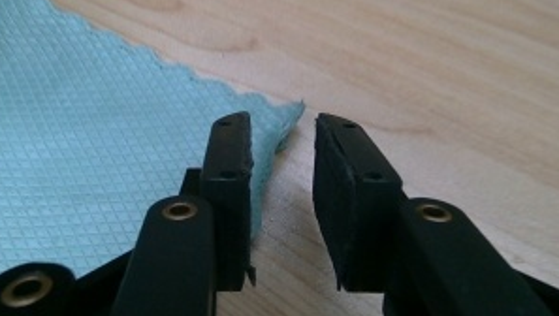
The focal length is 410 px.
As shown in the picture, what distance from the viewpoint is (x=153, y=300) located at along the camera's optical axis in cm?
5.2

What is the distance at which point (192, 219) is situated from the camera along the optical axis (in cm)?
6.8

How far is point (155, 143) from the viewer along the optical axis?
12.6 cm

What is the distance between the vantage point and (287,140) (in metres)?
0.13

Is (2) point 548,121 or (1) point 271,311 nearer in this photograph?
(1) point 271,311

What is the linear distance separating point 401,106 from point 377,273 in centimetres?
7.5

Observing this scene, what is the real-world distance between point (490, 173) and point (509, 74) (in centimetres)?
4.0

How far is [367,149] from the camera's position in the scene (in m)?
0.08

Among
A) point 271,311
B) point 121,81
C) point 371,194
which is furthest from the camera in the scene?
point 121,81

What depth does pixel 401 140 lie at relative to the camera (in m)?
0.13

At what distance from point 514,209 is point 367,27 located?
76mm

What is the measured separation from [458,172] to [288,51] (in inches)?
2.65

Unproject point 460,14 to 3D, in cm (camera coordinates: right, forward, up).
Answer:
(6.7, 15.4, 5.4)

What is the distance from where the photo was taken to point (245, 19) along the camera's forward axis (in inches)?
5.81

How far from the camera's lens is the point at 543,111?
13.9 cm

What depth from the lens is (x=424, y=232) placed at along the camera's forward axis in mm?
66

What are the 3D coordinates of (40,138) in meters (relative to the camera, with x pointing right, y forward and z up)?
(-0.076, 0.124, 0.006)

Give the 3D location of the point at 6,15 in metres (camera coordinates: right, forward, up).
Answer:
(-0.100, 0.139, 0.052)

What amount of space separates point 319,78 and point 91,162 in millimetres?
79

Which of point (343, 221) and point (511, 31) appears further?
point (511, 31)

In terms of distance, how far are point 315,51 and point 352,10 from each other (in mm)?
24

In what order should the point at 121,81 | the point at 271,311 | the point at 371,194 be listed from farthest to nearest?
1. the point at 121,81
2. the point at 271,311
3. the point at 371,194
